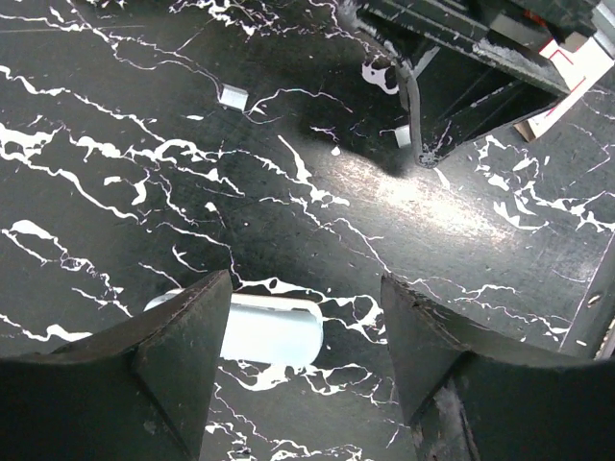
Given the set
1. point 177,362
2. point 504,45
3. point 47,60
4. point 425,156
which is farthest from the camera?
point 47,60

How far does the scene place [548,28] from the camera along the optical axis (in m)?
0.146

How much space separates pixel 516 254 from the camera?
253mm

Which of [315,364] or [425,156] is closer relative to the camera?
[425,156]

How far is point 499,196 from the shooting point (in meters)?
0.251

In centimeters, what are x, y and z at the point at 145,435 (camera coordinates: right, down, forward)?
(-3.3, 4.1, 7.5)

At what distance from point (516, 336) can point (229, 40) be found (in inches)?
10.94

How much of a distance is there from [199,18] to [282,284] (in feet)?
0.603

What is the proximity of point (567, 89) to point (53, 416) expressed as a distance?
7.45 inches

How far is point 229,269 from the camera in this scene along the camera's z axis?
251 millimetres

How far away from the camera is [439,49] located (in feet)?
0.476

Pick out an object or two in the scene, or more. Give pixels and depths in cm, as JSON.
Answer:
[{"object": "pale blue-white tube", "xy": [264, 328], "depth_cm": 20.5}]

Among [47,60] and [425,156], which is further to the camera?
[47,60]

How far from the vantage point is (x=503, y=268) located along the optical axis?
0.830 ft

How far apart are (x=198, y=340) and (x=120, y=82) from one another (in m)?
0.210

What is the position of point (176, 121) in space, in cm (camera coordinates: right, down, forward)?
(-8.8, -7.4, 24.6)

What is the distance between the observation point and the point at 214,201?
0.817 feet

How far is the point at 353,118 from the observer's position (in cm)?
24.7
